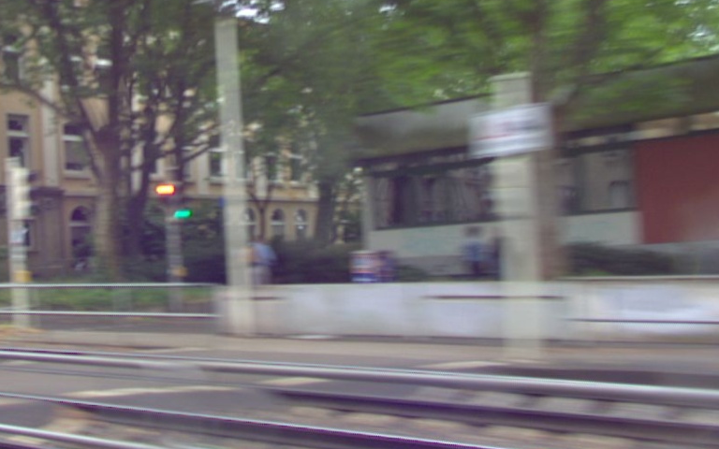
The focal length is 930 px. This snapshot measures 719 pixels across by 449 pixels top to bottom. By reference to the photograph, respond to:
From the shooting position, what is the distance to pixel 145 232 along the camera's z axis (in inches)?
1773

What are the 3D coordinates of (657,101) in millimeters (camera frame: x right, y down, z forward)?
(6553, -2704, 23724)

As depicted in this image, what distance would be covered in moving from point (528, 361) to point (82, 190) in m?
36.4

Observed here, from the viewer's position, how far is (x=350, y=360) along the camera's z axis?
1410cm

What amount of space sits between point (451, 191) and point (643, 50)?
13417mm

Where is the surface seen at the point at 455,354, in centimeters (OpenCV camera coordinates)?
(124, 172, 1339)

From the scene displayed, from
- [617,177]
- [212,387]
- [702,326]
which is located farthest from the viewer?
[617,177]

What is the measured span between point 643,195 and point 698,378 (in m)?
15.4

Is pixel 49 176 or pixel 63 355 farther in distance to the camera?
pixel 49 176

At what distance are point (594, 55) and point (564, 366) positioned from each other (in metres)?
8.34

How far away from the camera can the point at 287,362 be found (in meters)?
14.2

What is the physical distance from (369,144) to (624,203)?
706 centimetres

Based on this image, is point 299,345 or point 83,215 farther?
point 83,215

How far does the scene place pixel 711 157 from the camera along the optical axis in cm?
2521

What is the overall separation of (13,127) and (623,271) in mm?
30311

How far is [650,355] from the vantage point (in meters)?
12.4

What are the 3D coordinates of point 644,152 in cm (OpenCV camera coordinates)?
(687, -172, 2593)

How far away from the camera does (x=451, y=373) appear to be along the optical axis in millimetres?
12272

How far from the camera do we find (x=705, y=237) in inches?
995

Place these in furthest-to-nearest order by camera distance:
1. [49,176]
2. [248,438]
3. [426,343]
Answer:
[49,176] → [426,343] → [248,438]

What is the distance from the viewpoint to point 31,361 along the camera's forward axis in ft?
49.5

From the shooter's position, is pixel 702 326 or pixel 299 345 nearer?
pixel 702 326

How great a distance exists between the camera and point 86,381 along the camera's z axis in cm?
1267
